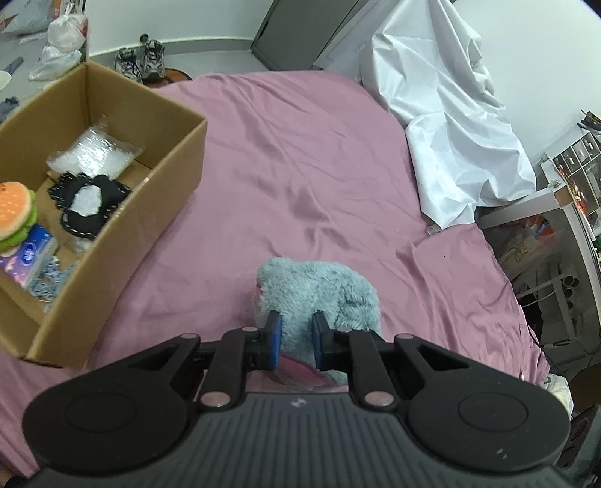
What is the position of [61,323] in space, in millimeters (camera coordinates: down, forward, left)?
(36, 97, 116)

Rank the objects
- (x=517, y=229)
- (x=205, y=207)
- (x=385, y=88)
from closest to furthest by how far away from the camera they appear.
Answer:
(x=205, y=207) → (x=385, y=88) → (x=517, y=229)

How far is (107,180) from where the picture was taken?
171 mm

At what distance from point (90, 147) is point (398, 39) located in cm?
61.3

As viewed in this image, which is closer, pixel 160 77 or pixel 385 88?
pixel 385 88

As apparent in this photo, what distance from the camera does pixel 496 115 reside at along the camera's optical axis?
1.937 feet

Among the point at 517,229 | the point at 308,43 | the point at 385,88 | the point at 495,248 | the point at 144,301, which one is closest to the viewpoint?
the point at 144,301

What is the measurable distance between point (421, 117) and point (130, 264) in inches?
22.32

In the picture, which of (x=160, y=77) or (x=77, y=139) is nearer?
(x=77, y=139)

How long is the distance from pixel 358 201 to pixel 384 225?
45 mm

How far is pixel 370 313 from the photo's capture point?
162 mm

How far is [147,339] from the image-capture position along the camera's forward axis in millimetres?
182

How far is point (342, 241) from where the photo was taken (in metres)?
0.289

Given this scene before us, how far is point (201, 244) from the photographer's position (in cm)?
23.1

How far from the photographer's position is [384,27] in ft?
1.394

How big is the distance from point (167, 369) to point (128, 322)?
0.483 ft

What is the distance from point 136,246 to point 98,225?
34 mm

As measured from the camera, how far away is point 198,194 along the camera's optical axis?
9.77 inches

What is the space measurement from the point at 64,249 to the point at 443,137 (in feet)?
2.174

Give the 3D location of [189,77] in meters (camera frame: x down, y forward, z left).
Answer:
(-0.719, 0.935, 0.447)

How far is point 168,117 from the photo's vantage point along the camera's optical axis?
0.583ft

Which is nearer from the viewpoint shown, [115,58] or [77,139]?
[77,139]

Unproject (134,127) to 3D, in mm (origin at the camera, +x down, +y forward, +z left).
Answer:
(-106, 192, 140)
